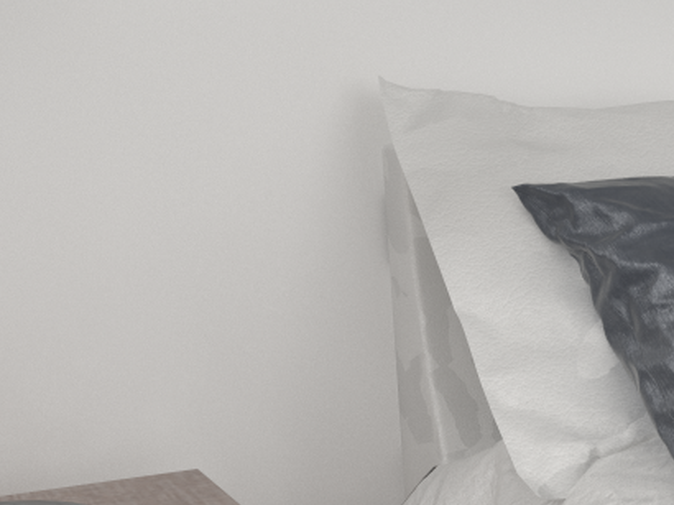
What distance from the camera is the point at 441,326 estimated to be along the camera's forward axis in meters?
1.95

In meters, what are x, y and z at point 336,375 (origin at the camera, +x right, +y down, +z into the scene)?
(0.00, 0.17, 2.04)

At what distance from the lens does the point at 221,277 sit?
1.98m

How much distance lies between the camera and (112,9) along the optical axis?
192 cm

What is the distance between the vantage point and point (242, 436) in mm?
2001

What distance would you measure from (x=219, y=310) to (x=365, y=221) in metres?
0.24

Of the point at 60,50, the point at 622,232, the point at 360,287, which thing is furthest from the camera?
the point at 360,287

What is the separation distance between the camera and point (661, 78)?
7.15 ft

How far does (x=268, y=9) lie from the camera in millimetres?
1984

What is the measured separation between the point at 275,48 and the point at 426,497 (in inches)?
25.0

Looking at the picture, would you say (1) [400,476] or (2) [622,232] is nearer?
(2) [622,232]

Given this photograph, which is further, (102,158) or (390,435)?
(390,435)

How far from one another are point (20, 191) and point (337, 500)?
0.61m

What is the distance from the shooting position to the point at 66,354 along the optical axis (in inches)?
75.6

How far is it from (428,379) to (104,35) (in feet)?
2.05

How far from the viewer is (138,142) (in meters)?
1.94

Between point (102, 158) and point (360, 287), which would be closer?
point (102, 158)

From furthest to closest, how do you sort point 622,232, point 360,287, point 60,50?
1. point 360,287
2. point 60,50
3. point 622,232

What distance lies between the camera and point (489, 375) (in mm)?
1655

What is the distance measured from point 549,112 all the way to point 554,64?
25 cm

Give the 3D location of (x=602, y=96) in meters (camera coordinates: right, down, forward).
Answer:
(0.39, -0.23, 2.15)

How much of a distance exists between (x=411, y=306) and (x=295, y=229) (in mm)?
194

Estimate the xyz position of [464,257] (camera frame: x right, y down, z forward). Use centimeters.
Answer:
(15, 1, 175)
